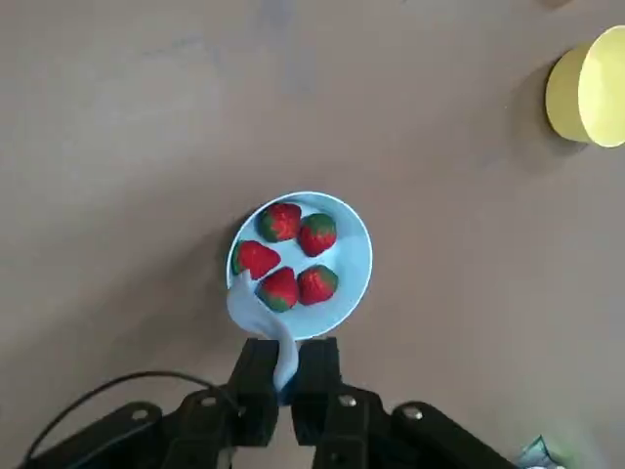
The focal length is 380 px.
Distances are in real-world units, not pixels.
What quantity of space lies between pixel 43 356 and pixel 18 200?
11.6 cm

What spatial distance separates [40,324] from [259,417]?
24.5 centimetres

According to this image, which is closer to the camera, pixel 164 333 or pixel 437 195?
pixel 164 333

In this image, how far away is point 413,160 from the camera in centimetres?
36.7

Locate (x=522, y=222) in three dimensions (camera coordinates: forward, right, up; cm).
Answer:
(44.0, 24.3, 1.9)

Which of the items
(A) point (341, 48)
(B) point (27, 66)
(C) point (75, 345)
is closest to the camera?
(B) point (27, 66)

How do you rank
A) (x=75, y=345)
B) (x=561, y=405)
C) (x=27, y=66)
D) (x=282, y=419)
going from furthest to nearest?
1. (x=561, y=405)
2. (x=282, y=419)
3. (x=75, y=345)
4. (x=27, y=66)

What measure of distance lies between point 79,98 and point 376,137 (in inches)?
9.28

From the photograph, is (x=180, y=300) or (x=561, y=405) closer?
(x=180, y=300)

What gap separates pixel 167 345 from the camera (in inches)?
12.26

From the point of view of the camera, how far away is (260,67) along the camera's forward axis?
0.297m

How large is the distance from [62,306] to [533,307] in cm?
50.6

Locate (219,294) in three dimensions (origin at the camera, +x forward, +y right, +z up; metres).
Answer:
(0.320, -0.081, -0.047)

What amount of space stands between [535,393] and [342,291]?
373mm

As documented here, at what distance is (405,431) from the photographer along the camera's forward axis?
99 mm

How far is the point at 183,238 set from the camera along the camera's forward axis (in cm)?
30.0

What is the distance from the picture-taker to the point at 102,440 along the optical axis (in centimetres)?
8.9

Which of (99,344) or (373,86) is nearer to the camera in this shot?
(99,344)

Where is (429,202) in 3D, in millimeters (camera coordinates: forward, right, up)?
(384, 115, 36)

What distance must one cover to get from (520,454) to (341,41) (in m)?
0.583

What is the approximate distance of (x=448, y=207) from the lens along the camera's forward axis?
0.394 meters

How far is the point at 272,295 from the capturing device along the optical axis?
0.309 meters

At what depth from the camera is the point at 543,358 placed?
1.656ft
